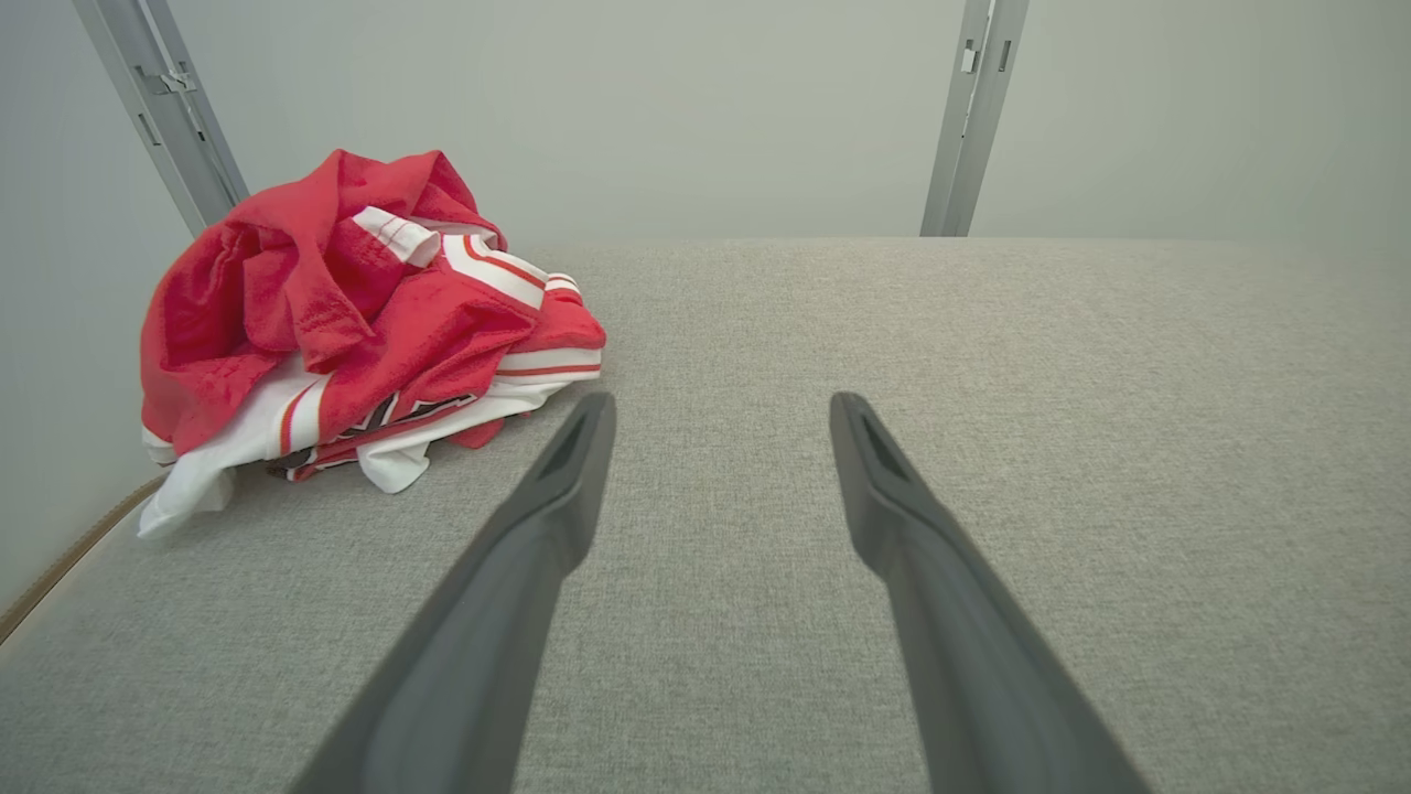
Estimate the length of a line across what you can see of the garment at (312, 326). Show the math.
Actual size ≈ 14.4 cm
Edges: (243, 202), (403, 489)
Apparent size = √((403 - 243)² + (489 - 202)²) = 329 px
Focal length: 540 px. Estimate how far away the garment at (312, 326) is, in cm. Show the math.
Depth = focal length · actual size / apparent size = 540 · 14.4 / 329 = 23.6 cm
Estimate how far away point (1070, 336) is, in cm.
31.7
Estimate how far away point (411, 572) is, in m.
0.210
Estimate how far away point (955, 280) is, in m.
0.383
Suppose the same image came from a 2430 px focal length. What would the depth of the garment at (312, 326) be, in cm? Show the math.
Depth = focal length · actual size / apparent size = 2430 · 14.4 / 329 = 106.4 cm
